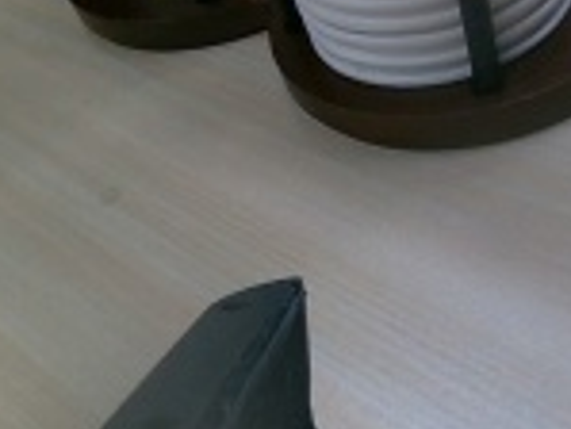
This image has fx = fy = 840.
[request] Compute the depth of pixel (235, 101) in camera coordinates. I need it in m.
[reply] In camera coordinates, pixel (235, 101) has a depth of 0.24 meters.
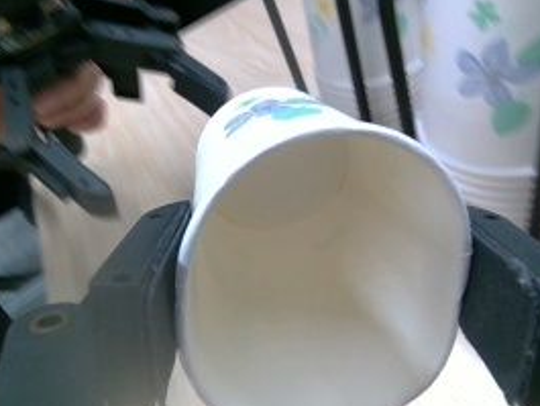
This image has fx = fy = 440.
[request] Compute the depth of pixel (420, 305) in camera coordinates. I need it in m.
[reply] In camera coordinates, pixel (420, 305) has a depth of 0.10 meters.
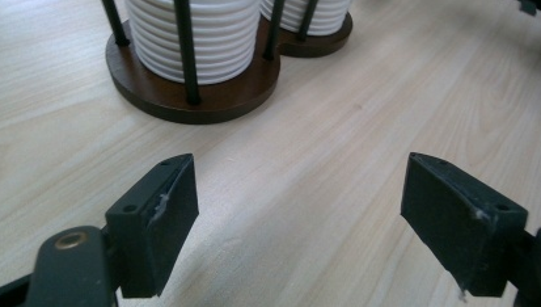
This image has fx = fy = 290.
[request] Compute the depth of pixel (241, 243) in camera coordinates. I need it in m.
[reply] In camera coordinates, pixel (241, 243) has a depth of 0.13 meters.
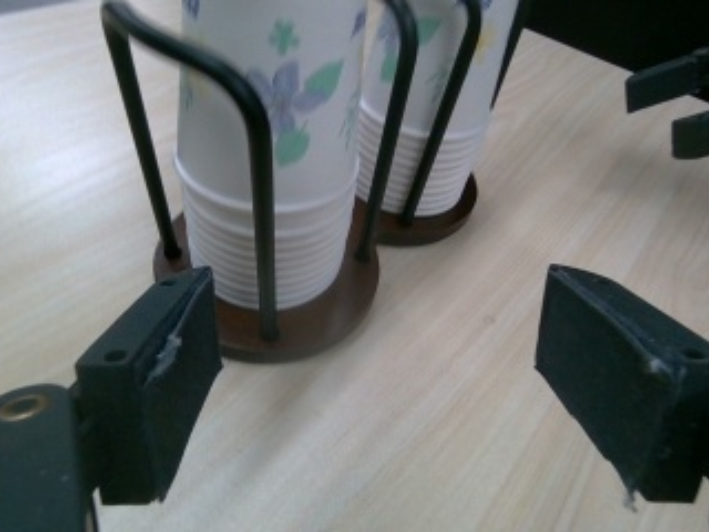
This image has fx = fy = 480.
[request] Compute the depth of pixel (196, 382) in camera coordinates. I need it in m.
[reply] In camera coordinates, pixel (196, 382) has a depth of 0.09 meters.
